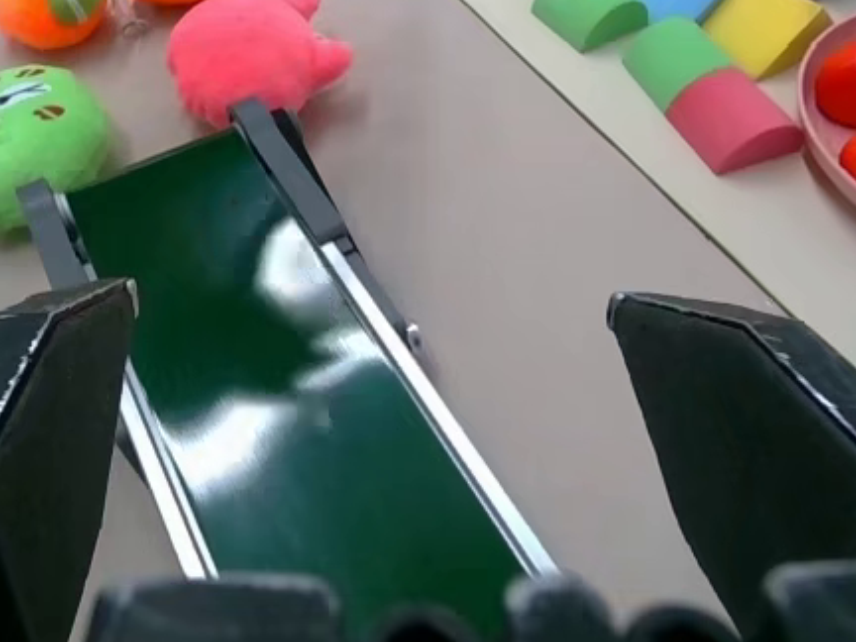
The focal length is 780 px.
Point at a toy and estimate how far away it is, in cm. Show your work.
Position in the image: (246, 44)
Endpoints: (180, 90), (310, 26)
Apparent size = √((310 - 180)² + (90 - 26)²) = 145 px
Real size ≈ 8.1 cm
Depth = focal length · real size / apparent size = 780 · 8.1 / 145 = 43.6 cm
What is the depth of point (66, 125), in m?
0.393
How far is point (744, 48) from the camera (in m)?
0.435
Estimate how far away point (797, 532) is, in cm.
6.8
